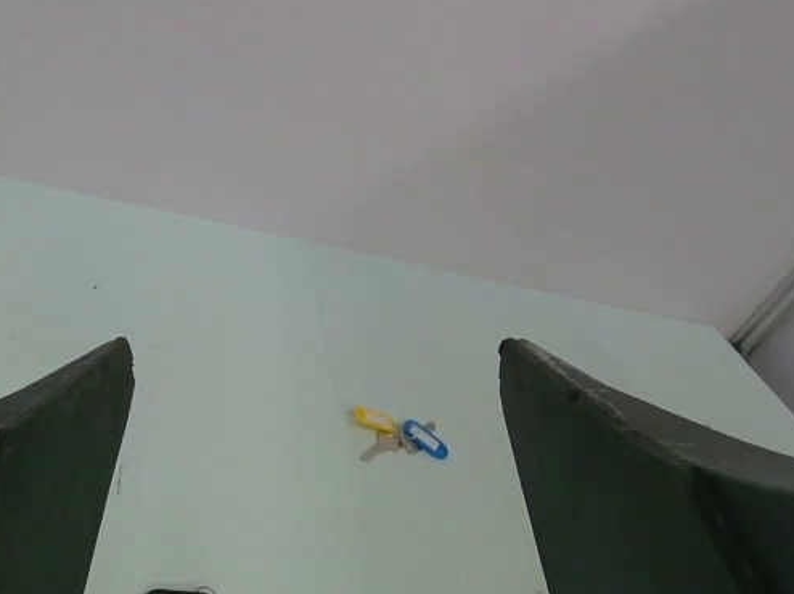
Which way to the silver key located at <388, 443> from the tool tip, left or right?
Right
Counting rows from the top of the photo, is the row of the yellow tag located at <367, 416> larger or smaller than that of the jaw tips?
Larger
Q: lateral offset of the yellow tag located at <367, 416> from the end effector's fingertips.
4.6 cm to the right
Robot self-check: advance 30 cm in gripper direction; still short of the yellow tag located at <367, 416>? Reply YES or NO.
NO
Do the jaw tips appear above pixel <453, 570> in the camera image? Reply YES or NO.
YES
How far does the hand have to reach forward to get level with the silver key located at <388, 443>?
16.7 cm
